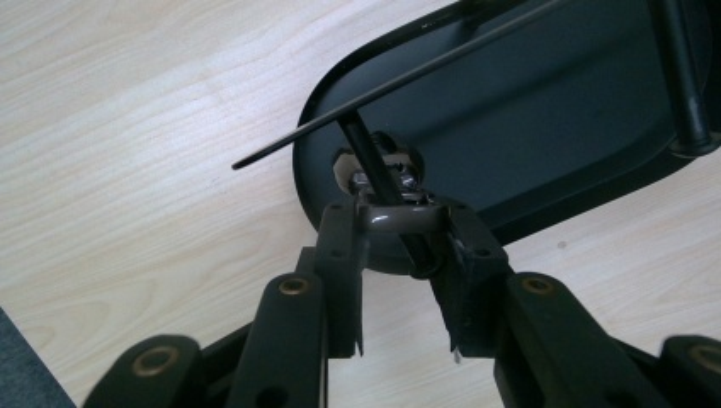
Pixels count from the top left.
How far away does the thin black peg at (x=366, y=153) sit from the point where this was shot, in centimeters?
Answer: roughly 11.9 centimeters
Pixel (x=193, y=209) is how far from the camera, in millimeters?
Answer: roughly 262 millimeters
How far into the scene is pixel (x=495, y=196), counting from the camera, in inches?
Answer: roughly 10.5 inches
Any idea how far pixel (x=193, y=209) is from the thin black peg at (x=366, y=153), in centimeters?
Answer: roughly 18.8 centimeters
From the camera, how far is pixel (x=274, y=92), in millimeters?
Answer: roughly 245 millimeters
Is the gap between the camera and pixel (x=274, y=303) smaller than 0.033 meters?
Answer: no
